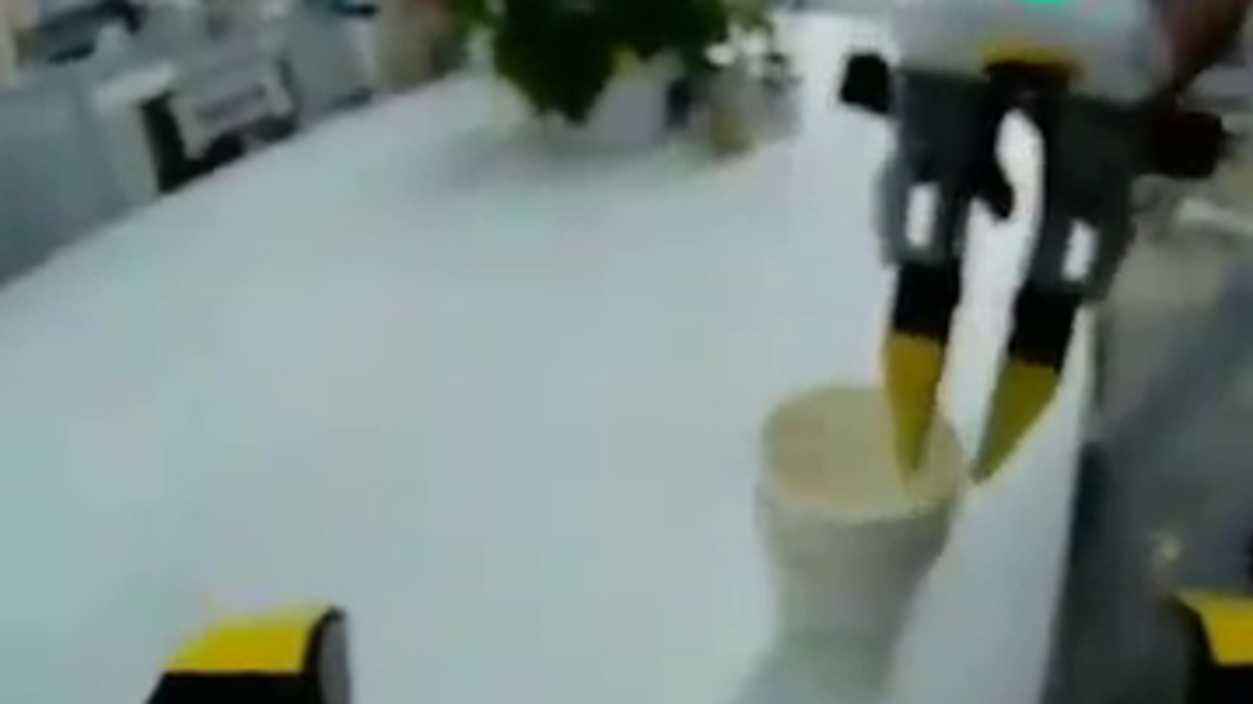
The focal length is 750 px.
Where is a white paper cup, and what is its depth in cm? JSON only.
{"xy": [852, 523], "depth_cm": 23.0}
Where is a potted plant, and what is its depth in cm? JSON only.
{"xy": [596, 15], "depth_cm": 76.2}
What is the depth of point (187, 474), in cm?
38.5
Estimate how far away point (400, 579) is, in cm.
33.3
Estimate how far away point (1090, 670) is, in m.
0.293
